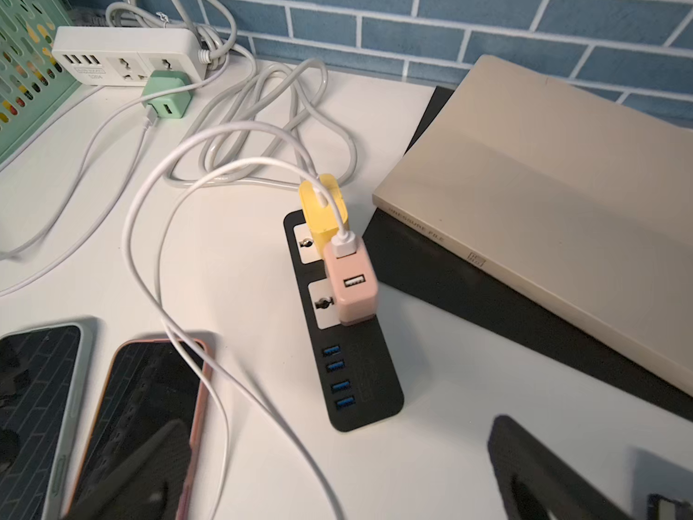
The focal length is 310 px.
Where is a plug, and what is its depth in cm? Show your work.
Location: (349, 270)
Opposite edges: (330, 284), (374, 273)
Size in the image = sqrt((374 - 330)**2 + (284 - 273)**2) = 45 px
Real size ~ 2.7 cm
Depth = focal length * real size / size in the image = 310 * 2.7 / 45 = 18.6 cm
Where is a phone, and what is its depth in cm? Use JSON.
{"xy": [5, 478], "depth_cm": 20.6}
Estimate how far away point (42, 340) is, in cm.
25.1
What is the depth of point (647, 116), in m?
0.316
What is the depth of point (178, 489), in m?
0.089
